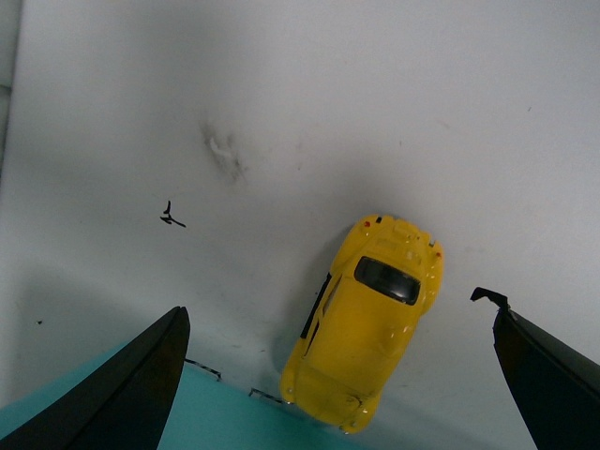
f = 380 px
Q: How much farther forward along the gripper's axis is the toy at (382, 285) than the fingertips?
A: 1.5 in.
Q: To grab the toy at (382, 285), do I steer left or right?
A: It's right for the toy at (382, 285).
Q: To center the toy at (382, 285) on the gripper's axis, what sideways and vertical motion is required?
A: Shift 0.9 in to the right and 0.9 in down.
